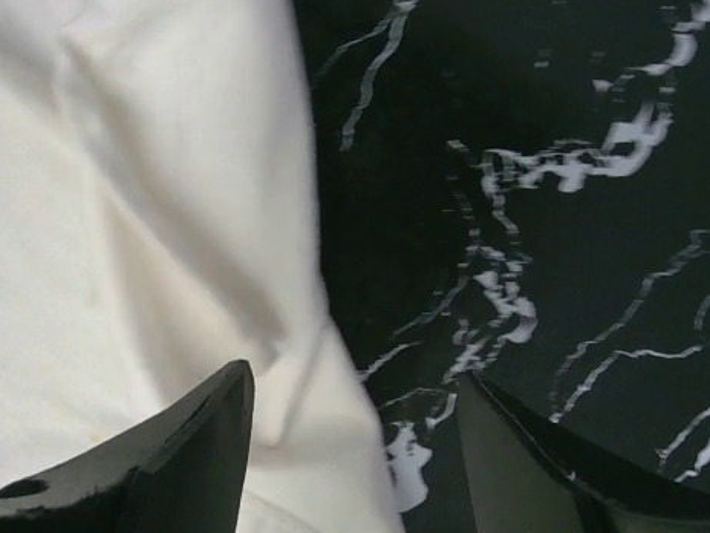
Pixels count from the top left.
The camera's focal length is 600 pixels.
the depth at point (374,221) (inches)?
It's about 8.3 inches away.

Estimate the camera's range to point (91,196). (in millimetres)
I'd estimate 175 millimetres.

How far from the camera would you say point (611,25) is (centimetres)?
20.0 centimetres from the camera.

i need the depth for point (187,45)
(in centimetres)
It's 17.3 centimetres away.

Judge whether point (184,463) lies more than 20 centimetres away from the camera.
no

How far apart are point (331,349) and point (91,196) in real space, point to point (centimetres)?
About 9.4 centimetres, straight-line.

